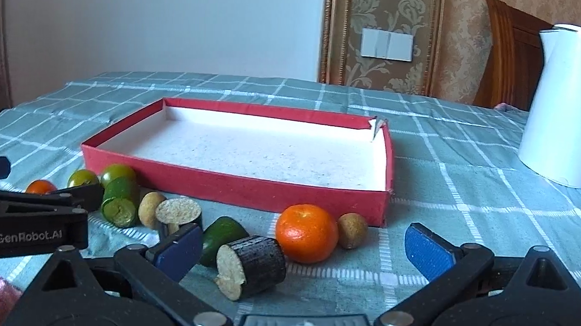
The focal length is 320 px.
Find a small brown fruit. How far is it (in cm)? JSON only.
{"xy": [353, 227], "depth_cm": 22.8}
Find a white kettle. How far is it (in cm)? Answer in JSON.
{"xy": [566, 138], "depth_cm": 34.2}
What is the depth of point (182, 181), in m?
0.266
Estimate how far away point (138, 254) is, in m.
0.082
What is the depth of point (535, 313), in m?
0.048
